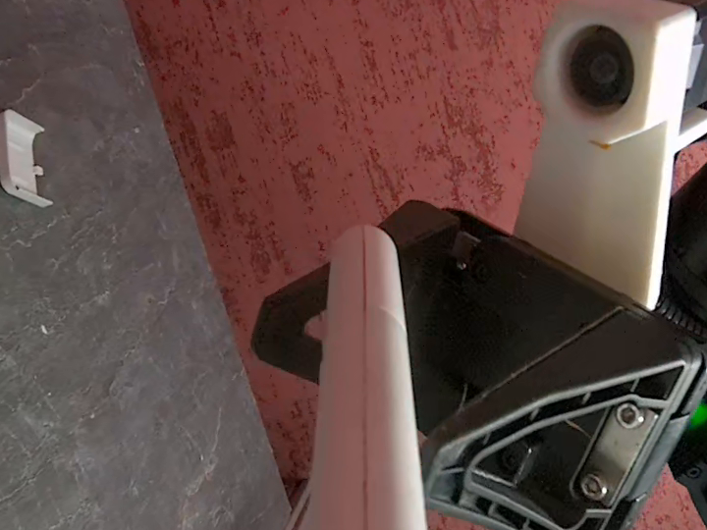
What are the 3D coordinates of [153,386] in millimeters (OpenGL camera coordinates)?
(-162, -93, -539)

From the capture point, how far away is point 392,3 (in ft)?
2.271

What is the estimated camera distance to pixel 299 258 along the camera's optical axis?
2.472ft

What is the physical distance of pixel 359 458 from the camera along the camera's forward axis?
95 mm

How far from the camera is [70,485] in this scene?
418 millimetres

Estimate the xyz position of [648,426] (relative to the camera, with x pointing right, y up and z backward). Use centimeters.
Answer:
(7.7, -4.0, -17.0)

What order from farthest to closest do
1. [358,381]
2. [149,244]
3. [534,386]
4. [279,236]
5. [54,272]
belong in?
[279,236], [149,244], [54,272], [534,386], [358,381]

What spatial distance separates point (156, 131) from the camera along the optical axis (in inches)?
26.18

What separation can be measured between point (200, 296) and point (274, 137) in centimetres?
18.9

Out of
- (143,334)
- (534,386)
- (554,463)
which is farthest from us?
(143,334)

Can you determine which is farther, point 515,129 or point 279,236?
point 279,236

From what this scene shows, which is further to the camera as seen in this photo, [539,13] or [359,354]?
[539,13]

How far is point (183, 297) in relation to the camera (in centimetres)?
62.4

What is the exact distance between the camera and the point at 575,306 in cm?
18.8

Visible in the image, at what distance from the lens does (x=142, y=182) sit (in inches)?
24.10

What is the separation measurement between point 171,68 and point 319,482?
718 mm

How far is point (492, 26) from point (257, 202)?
0.997 ft

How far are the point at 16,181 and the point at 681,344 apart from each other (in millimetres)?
412

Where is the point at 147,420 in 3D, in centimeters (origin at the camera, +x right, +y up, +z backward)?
(-16.0, -11.4, -51.7)

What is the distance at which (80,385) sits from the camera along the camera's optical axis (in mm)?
455

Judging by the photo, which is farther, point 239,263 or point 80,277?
point 239,263

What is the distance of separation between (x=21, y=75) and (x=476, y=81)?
41.9 centimetres
